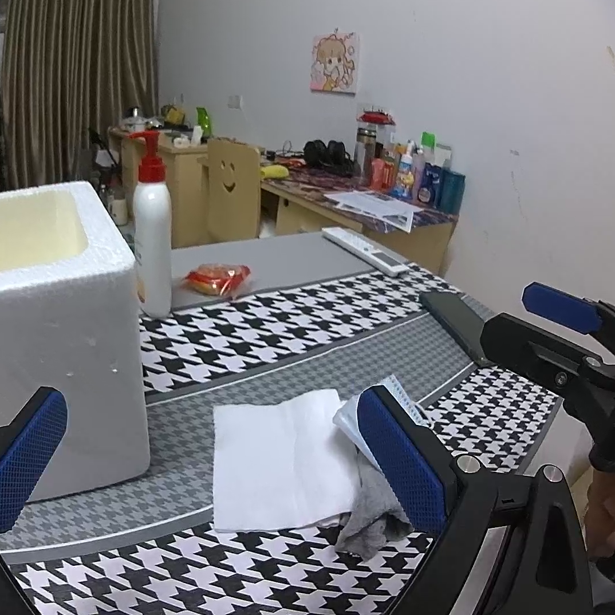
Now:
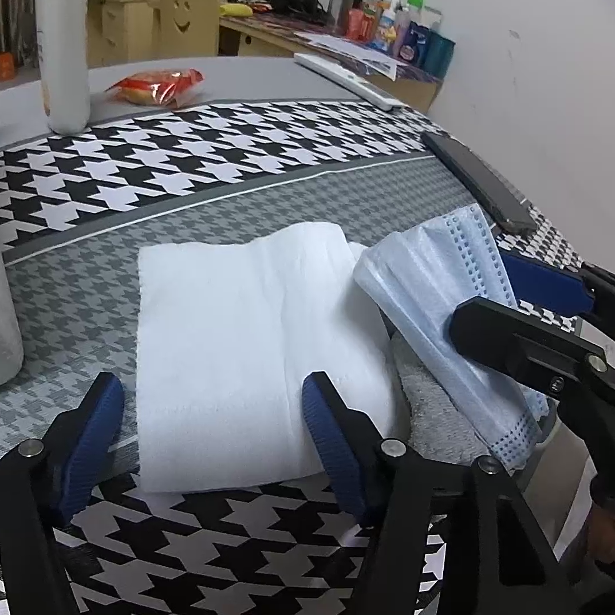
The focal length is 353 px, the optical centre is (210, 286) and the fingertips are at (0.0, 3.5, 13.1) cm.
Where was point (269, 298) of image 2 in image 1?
[289, 435]
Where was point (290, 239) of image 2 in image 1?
[303, 402]
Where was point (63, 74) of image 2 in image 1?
[156, 276]
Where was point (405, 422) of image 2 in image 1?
[356, 501]
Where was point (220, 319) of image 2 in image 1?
[260, 448]
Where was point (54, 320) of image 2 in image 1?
[164, 445]
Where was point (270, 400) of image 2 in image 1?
[285, 490]
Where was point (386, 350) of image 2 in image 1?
[353, 461]
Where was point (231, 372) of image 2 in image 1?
[264, 476]
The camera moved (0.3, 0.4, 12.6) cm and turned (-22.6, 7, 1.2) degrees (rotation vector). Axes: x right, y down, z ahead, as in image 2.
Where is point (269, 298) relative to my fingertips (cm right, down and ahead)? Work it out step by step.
Same point in image 1: (289, 435)
Lens distortion: too large to triangulate
Estimated depth ≈ 15.8 cm
Right of the camera = (x − centre x) × depth ÷ focal length = (269 − 210) × 15.8 ÷ 353 = 2.6 cm
Down from the camera = (y − centre y) × depth ÷ focal length = (298 − 286) × 15.8 ÷ 353 = 0.5 cm
Offset = (right, down, depth) − fingertips = (2.6, 0.5, 15.8) − (0.0, 3.5, 13.1) = (2.6, -3.0, 2.7) cm
Is that point where the fingertips would close? no
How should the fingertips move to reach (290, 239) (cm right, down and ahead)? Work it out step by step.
Same point in image 1: (303, 402)
Lens distortion: too large to triangulate
Estimated depth ≈ 17.0 cm
Right of the camera = (x − centre x) × depth ÷ focal length = (290 − 210) × 17.0 ÷ 353 = 3.9 cm
Down from the camera = (y − centre y) × depth ÷ focal length = (239 − 286) × 17.0 ÷ 353 = -2.3 cm
Offset = (right, down, depth) − fingertips = (3.9, -2.3, 17.0) − (0.0, 3.5, 13.1) = (3.9, -5.8, 3.9) cm
Is that point where the fingertips would close? no
